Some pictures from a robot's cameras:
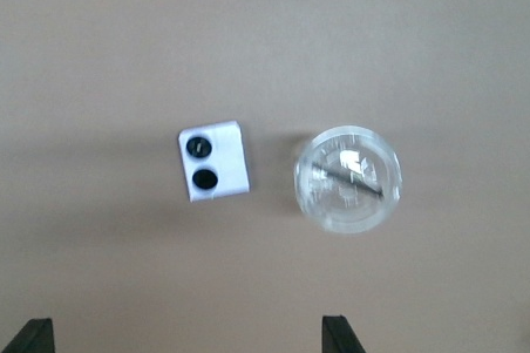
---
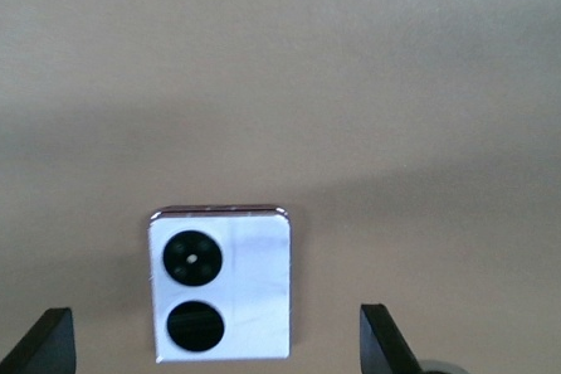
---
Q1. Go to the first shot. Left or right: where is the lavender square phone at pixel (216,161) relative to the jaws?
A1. right

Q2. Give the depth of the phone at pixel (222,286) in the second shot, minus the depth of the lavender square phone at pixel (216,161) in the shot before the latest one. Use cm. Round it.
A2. -31 centimetres

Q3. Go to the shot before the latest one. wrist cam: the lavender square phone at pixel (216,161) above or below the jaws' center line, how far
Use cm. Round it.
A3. up 1 centimetre

